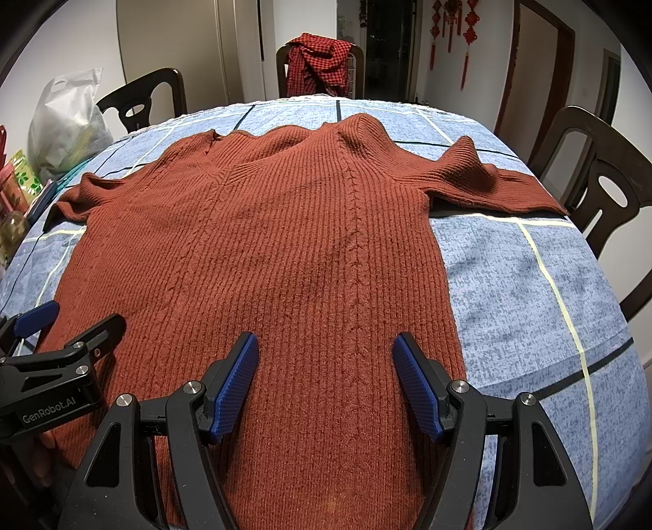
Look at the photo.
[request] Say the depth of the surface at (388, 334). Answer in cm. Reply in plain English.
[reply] Depth: 11.7 centimetres.
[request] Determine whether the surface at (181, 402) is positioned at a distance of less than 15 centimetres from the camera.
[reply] Yes.
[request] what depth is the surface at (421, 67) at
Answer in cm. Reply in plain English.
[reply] Somewhere near 220.4 centimetres.
